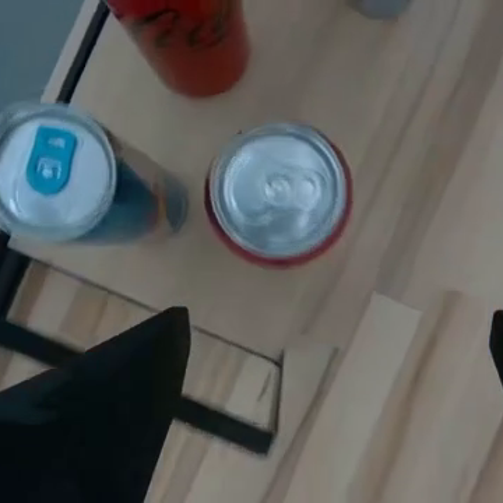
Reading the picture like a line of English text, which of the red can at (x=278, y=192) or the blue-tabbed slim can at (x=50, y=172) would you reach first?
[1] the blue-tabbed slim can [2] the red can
1

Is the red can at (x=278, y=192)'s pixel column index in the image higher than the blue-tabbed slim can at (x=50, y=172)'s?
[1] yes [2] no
1

